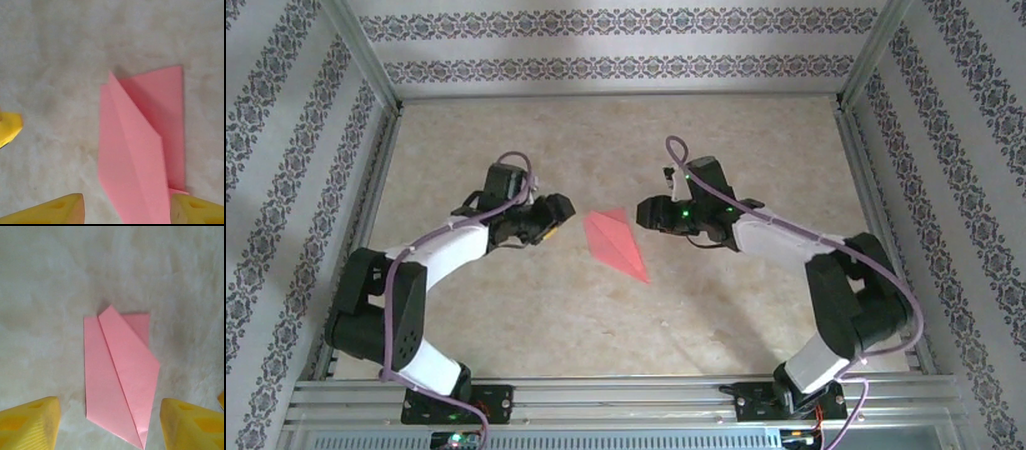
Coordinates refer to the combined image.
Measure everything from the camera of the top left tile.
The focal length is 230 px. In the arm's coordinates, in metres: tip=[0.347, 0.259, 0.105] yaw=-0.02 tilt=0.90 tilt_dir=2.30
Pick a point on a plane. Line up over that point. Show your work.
Plane: at (140, 146)
Going straight down, the gripper lands at: (210, 183)
Gap right in the picture ≈ -0.061 m
Gap up in the picture ≈ 0.028 m
Picture right, in the arm's axes = (cos(yaw), sin(yaw)) = (cos(-0.02), sin(-0.02)) = (1.000, -0.020)
Picture up, in the arm's axes = (-sin(yaw), cos(yaw)) = (0.020, 1.000)
Move = gap right × picture right + gap up × picture up = -0.061 × (1.000, -0.020) + 0.028 × (0.020, 1.000) = (-0.060, 0.029) m
Target = tip + move = (0.347, 0.259) + (-0.060, 0.029) = (0.287, 0.288) m
Distance to move = √((-0.060)² + 0.029²) = 0.067 m
Already lined up (within 0.02 m)? 0.067 ≥ 0.02, so no
